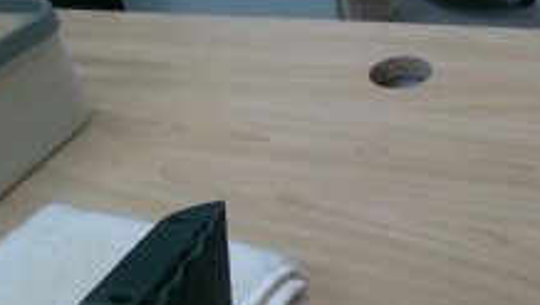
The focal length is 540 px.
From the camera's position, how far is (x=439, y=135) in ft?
1.113

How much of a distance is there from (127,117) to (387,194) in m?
0.231

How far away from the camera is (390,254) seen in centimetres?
26.9

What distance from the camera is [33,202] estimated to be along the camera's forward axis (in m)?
0.380

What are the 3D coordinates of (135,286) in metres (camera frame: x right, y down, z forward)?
(-0.017, 0.017, 0.071)

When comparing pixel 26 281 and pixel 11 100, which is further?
pixel 11 100

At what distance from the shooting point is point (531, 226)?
259 millimetres

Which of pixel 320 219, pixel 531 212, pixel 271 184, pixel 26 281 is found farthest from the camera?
pixel 271 184

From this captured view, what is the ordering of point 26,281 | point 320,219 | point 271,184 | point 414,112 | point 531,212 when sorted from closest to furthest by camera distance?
1. point 26,281
2. point 531,212
3. point 320,219
4. point 271,184
5. point 414,112

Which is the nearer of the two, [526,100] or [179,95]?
[526,100]

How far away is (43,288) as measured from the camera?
0.751 feet

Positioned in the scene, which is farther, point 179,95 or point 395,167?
point 179,95

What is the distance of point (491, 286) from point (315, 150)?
0.154 m

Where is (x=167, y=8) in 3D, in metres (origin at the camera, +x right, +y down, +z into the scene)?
(-0.306, -0.439, 1.779)

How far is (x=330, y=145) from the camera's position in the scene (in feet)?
1.173

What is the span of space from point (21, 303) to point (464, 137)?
25.5 centimetres

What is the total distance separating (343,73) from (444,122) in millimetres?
109

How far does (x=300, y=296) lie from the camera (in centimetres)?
20.8

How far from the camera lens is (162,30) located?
22.93 inches

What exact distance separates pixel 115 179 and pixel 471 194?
233 millimetres

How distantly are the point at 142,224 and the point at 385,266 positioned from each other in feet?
0.383

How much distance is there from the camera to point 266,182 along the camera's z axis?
1.117ft

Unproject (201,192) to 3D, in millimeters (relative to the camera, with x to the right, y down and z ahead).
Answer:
(-41, 25, 348)
